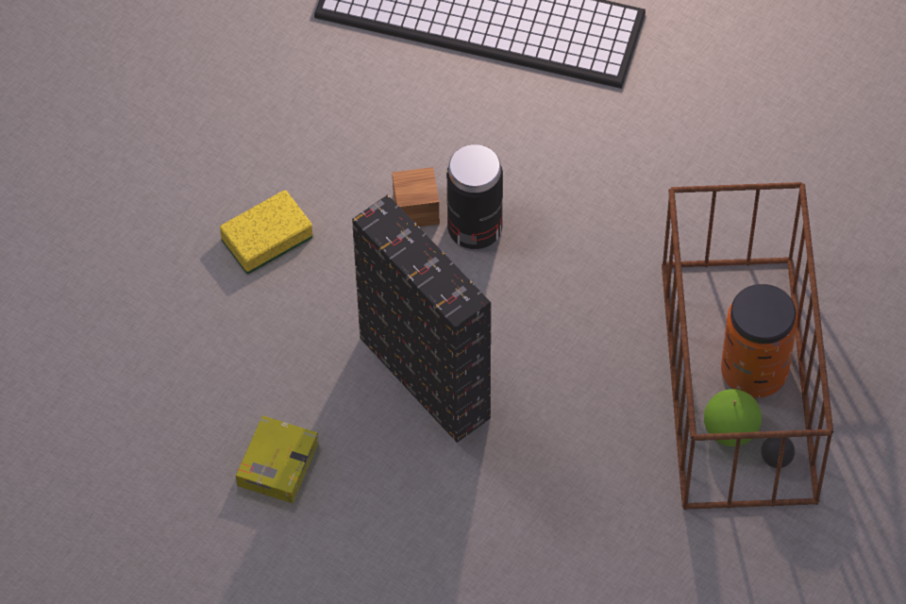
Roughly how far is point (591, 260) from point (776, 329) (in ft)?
1.08

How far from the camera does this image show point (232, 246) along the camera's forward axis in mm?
4137

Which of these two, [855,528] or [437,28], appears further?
[437,28]

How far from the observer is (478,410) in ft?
13.08

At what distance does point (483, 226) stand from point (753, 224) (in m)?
0.35

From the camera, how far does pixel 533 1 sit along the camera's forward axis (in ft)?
14.26

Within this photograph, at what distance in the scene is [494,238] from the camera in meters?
4.15

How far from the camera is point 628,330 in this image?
4099 mm

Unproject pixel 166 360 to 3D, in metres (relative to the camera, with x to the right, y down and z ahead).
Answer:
(-0.368, 0.074, 4.082)

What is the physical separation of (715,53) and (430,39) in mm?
388

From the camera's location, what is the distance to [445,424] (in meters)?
4.01

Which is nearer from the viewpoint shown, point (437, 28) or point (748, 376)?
point (748, 376)

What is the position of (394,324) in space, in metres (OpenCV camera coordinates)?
(-0.073, 0.028, 3.948)

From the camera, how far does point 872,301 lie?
4118 millimetres

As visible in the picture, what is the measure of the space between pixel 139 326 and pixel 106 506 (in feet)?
0.86

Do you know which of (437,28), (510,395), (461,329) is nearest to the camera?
(461,329)

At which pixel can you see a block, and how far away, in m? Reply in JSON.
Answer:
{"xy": [417, 195], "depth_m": 4.142}

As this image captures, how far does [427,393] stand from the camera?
399.5cm
